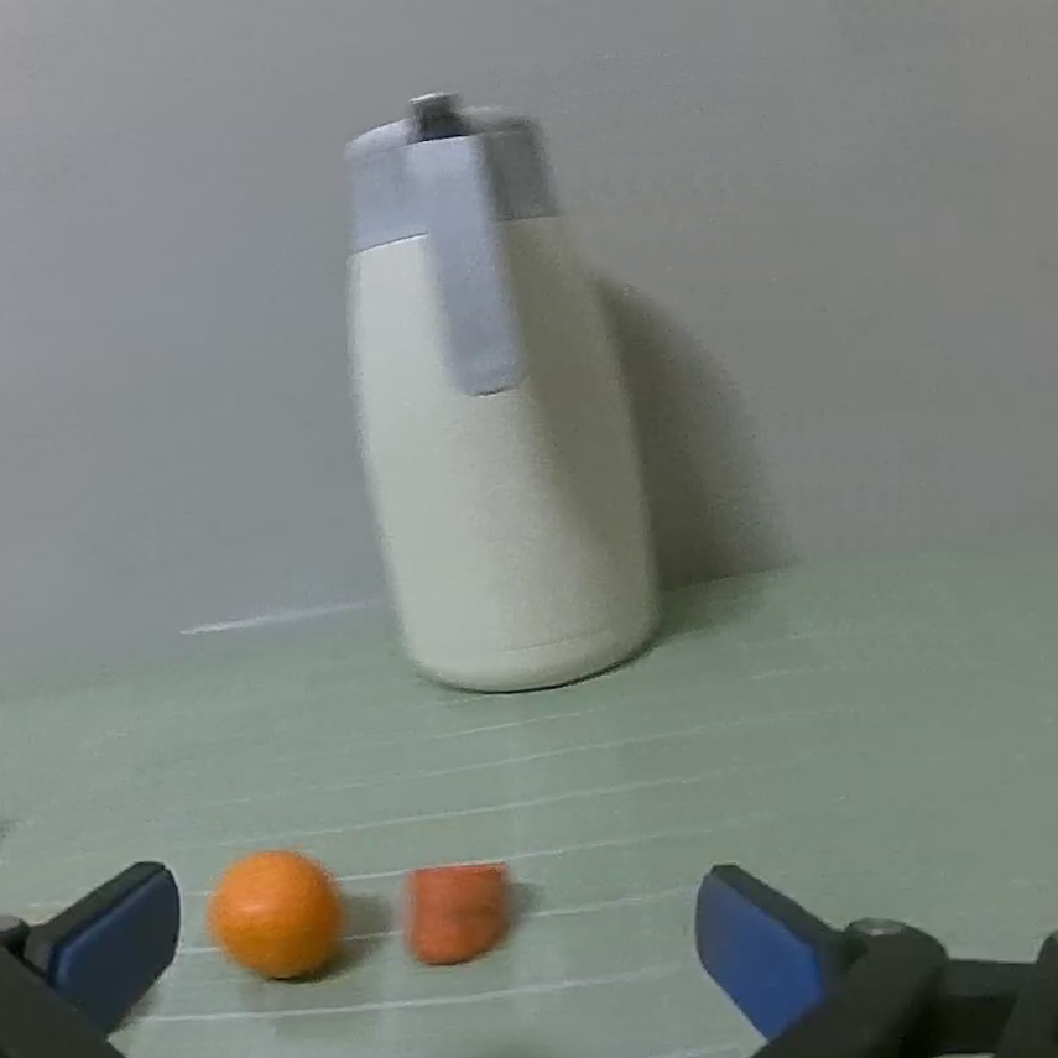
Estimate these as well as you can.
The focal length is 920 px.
The real-world width of the small orange fruit near (x=274, y=910) is close to 1.5 in.
From the viewpoint of this photo, the small orange fruit near (x=274, y=910) is 9.8 in away.
Edge to edge, the white jug spans 4.7 in.
